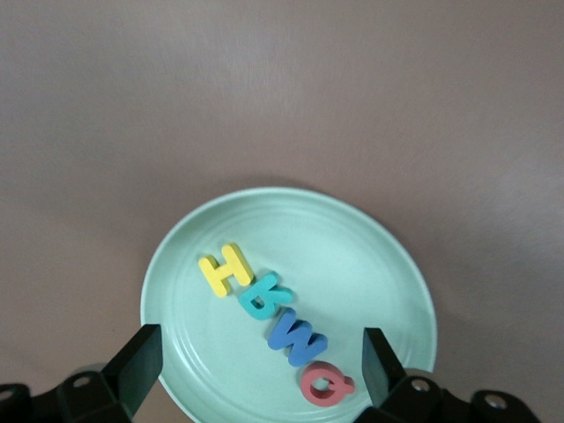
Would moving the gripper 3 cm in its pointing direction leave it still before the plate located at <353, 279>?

yep

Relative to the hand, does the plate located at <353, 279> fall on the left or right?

right

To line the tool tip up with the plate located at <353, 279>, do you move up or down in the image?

up

